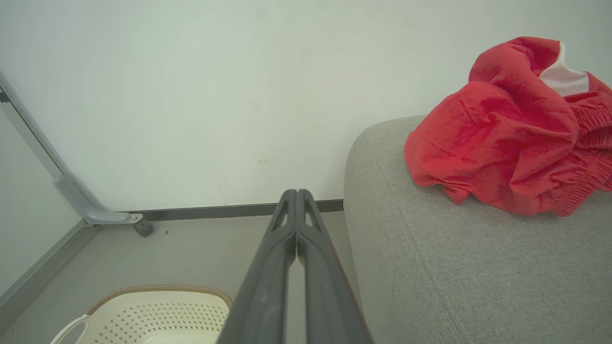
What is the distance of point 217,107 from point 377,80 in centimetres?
39.0

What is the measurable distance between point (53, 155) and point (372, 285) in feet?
3.179

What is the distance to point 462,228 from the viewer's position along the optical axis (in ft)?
0.821

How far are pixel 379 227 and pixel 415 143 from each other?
123 mm

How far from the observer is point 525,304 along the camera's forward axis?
184 millimetres

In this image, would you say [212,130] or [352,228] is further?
[212,130]

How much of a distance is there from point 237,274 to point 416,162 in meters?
0.535

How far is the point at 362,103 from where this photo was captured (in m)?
0.564

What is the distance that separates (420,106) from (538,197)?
1.354 ft

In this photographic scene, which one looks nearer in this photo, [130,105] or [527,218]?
[527,218]

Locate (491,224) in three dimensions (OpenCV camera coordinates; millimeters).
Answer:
(193, 36, 242)

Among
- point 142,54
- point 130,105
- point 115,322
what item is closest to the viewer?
point 115,322

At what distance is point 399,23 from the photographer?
1.519 ft

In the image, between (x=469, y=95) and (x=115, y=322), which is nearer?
(x=469, y=95)

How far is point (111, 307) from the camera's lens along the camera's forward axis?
44.3 centimetres

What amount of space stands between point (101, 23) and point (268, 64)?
37.5 centimetres

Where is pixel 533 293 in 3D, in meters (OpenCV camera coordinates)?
(0.189, 0.087, 0.187)

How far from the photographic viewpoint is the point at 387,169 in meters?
0.375

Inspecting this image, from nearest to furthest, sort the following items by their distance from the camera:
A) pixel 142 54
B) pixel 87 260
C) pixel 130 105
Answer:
pixel 142 54 < pixel 130 105 < pixel 87 260

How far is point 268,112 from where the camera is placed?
58.7 cm

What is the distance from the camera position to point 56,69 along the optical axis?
0.538 metres

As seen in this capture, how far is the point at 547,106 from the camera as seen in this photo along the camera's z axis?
194mm

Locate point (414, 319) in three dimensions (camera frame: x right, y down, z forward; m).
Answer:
(0.107, 0.131, 0.232)
